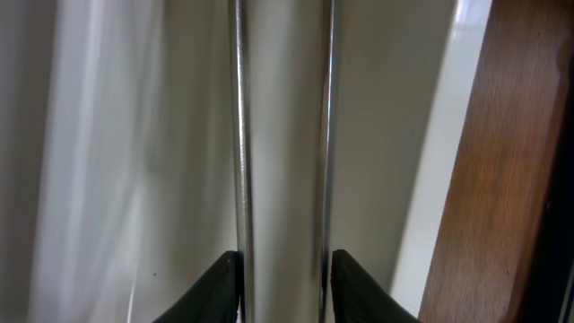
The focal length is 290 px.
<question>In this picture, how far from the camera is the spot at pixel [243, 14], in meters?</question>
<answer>0.117 m.</answer>
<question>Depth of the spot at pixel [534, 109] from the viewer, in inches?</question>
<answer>7.7 in.</answer>
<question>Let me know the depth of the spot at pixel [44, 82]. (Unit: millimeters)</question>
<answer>93 mm.</answer>
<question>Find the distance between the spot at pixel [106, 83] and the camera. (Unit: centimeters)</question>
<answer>10.0 cm.</answer>
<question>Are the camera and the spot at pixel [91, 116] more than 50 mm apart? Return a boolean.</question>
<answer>True</answer>
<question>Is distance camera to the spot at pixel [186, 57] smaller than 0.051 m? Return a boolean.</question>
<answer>False</answer>
